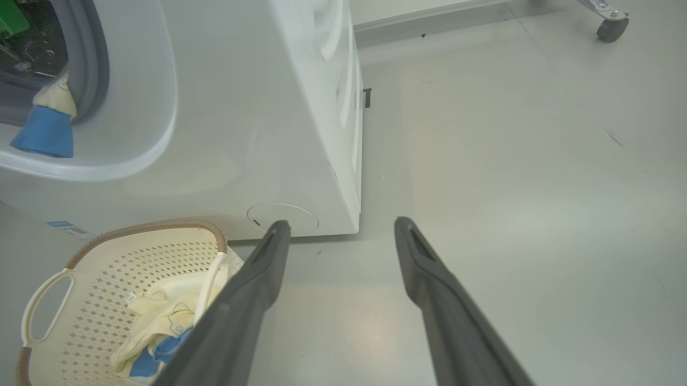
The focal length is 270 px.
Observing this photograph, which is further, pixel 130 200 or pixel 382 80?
pixel 382 80

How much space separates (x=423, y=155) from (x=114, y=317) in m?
0.644

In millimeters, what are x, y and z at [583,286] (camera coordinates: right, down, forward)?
(327, 128, 342)

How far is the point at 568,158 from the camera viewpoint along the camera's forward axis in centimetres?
45.9

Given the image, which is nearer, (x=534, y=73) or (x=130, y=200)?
(x=130, y=200)

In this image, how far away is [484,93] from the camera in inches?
23.59

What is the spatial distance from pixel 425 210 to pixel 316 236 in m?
0.201

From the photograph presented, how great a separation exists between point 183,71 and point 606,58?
855 millimetres

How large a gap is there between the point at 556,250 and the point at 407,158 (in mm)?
291

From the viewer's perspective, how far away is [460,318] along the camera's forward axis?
6.5cm

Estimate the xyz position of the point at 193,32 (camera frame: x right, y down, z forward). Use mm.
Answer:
(-106, -114, 181)

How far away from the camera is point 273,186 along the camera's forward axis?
1.102 feet

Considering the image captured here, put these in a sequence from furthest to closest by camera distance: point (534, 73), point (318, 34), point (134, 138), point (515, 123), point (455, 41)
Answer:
point (455, 41) > point (534, 73) > point (515, 123) > point (134, 138) > point (318, 34)

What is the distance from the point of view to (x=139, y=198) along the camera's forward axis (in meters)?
0.376

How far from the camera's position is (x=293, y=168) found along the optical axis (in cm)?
30.1

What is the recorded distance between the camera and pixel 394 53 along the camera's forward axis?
2.543 feet

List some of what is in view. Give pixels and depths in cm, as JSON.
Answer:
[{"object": "caster wheel", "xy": [612, 27], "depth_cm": 57.1}, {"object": "white washing machine", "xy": [257, 106], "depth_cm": 23.3}]

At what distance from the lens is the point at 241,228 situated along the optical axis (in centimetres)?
44.5
